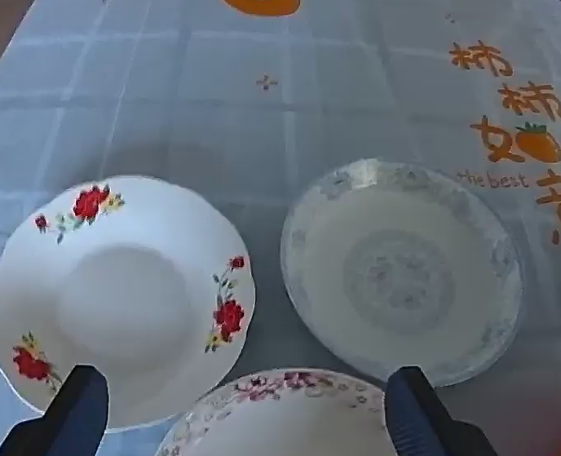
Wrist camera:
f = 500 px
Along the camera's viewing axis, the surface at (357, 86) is 468 mm out.
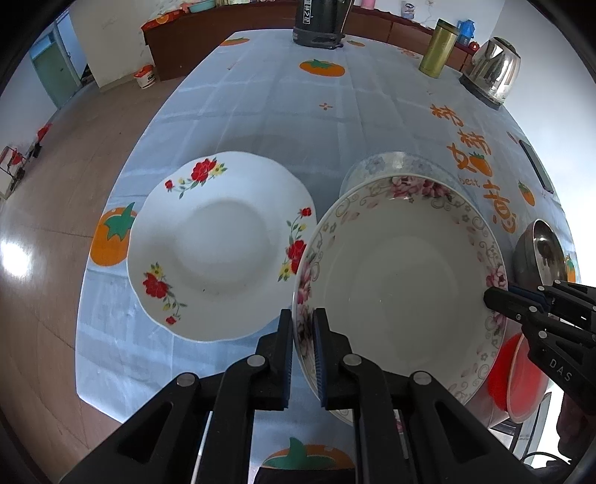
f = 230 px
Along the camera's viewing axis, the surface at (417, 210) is 150 mm out.
